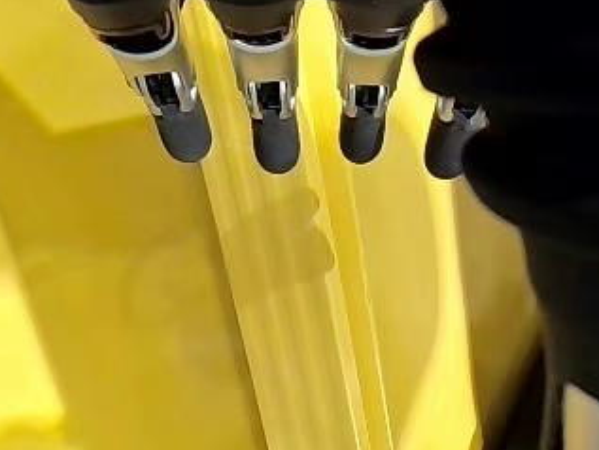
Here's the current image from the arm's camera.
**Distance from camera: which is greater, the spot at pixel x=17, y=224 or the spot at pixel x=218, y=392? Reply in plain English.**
The spot at pixel x=218, y=392 lies farther out.

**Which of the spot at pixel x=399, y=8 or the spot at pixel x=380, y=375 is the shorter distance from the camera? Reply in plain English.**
The spot at pixel x=399, y=8 sits closer.

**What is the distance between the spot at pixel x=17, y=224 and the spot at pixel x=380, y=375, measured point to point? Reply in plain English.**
My estimate is 365 millimetres.

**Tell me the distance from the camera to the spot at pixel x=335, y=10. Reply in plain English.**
Around 128 millimetres.

